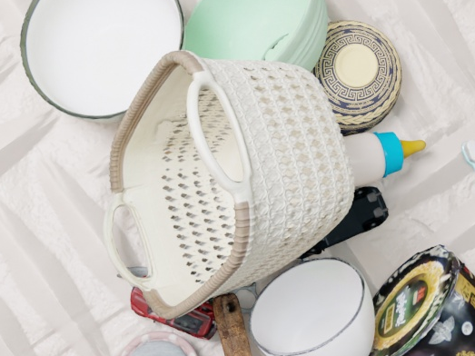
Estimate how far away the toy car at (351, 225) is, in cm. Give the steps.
Edge pixels: (301, 256), (388, 216)
True size ≈ 9.4 cm
Apparent size = sqrt((388 - 301)^2 + (256 - 216)^2) = 96 px
Focal length ≈ 830 px
Depth = focal length * true size / apparent size = 830 * 9.4 / 96 = 81.3 cm
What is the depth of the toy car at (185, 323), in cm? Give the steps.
Edge pixels: (130, 306), (215, 321)
True size ≈ 8.3 cm
Apparent size = sqrt((215 - 130)^2 + (321 - 306)^2) = 86 px
Depth = focal length * true size / apparent size = 830 * 8.3 / 86 = 80.1 cm
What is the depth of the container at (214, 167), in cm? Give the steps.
Edge pixels: (179, 50), (179, 316)
True size ≈ 22.7 cm
Apparent size = 316 - 50 = 266 px
Depth = focal length * true size / apparent size = 830 * 22.7 / 266 = 70.8 cm
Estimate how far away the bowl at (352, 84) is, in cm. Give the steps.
Edge pixels: (353, 20), (353, 133)
True size ≈ 11.0 cm
Apparent size = 133 - 20 = 113 px
Depth = focal length * true size / apparent size = 830 * 11.0 / 113 = 80.8 cm
